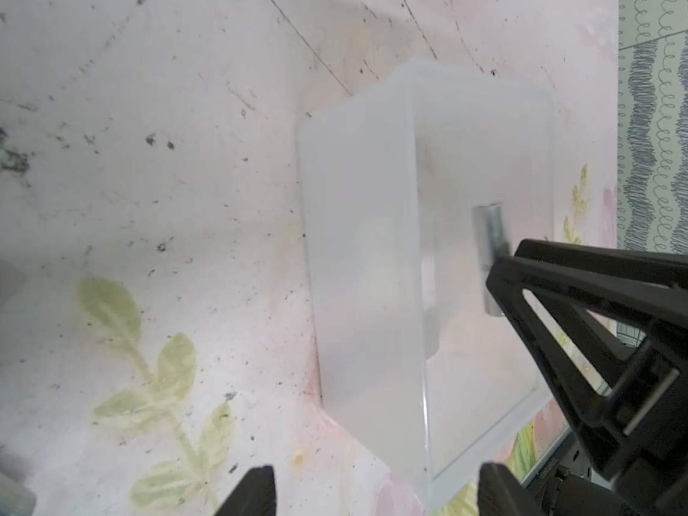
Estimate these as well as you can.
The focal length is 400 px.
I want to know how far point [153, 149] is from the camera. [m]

0.146 m

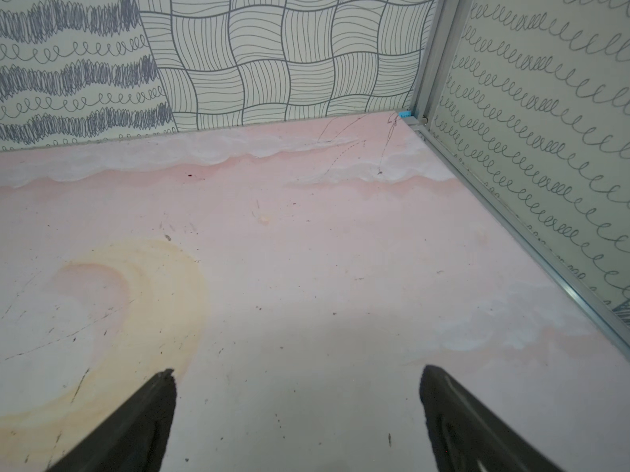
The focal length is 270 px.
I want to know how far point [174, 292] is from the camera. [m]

0.203 m

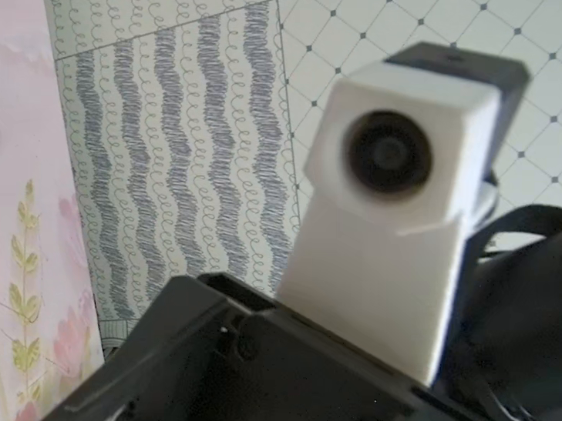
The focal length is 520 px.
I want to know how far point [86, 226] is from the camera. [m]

0.705 m

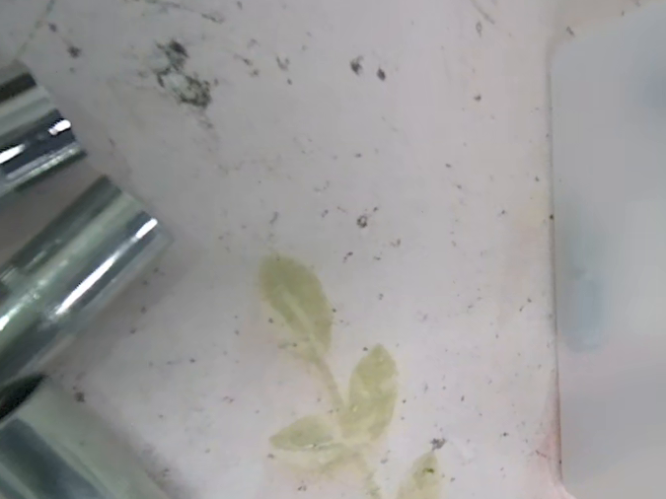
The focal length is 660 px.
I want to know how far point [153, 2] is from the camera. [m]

0.152 m

